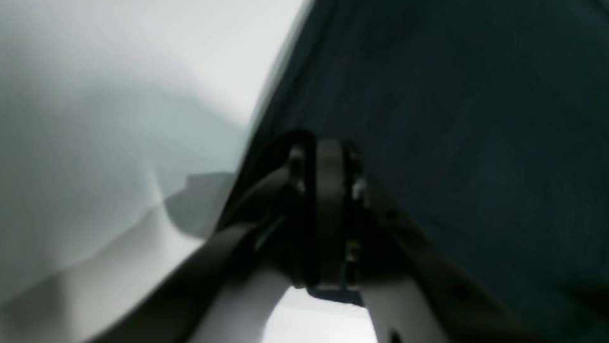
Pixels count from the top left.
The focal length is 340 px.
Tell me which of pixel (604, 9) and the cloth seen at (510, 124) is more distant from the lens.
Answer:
Given pixel (604, 9) and the cloth seen at (510, 124), the farther one from the lens is pixel (604, 9).
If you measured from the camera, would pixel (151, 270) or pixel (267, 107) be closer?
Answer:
From the camera's viewpoint, the closer of pixel (151, 270) and pixel (267, 107) is pixel (151, 270).
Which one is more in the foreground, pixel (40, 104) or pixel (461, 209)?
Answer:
Of pixel (40, 104) and pixel (461, 209), the one in front from the camera's view is pixel (40, 104).
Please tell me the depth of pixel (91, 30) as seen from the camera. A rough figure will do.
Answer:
From the lens, pixel (91, 30) is about 17cm away.
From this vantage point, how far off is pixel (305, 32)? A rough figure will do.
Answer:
From the look of it, pixel (305, 32) is 20cm from the camera.
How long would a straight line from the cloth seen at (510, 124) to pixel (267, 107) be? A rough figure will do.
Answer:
Between the cloth seen at (510, 124) and pixel (267, 107), the distance is 17cm.
